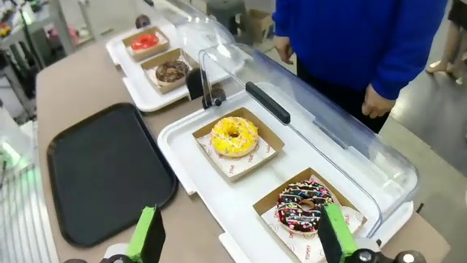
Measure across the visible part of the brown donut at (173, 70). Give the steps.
True size: about 9.3 cm
Opposite edges: (157, 78), (186, 64)
Apparent size = sqrt((186 - 157)^2 + (78 - 64)^2) = 32 px
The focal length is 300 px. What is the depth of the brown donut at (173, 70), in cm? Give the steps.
Depth = focal length * true size / apparent size = 300 * 9.3 / 32 = 87.2 cm
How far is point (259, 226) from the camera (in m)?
0.48
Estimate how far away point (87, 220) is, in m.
0.53
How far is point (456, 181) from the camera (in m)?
1.34
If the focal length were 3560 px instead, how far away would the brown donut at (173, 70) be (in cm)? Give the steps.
Depth = focal length * true size / apparent size = 3560 * 9.3 / 32 = 1034.6 cm
